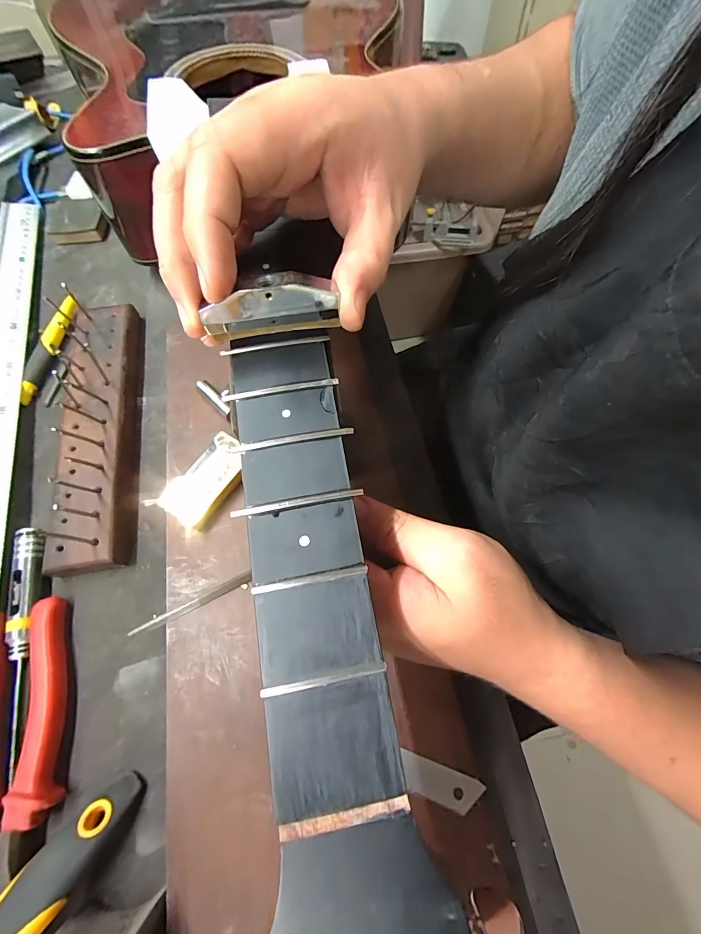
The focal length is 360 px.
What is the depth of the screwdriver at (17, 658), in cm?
24.2
